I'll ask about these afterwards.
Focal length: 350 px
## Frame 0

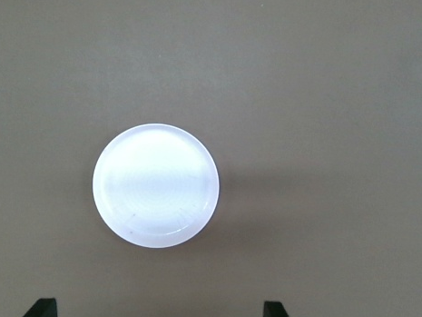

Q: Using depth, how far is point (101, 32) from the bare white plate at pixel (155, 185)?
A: 23.3 cm
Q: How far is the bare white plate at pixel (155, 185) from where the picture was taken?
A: 51.8 cm
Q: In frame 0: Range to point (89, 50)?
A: 50.3 cm
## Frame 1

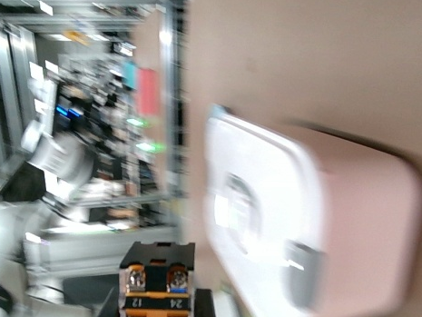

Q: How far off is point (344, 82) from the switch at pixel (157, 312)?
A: 45.8 cm
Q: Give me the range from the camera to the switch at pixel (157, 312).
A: 12.7 cm
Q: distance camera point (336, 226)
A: 33.4 cm
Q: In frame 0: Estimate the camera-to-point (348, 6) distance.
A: 52.7 cm
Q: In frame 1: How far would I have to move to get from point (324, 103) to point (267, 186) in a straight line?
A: 23.0 cm
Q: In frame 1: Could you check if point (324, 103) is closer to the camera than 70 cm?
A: Yes
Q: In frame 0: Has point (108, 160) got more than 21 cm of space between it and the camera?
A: Yes
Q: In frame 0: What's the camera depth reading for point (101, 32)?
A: 50.2 cm
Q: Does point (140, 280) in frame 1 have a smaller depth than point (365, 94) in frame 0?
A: Yes
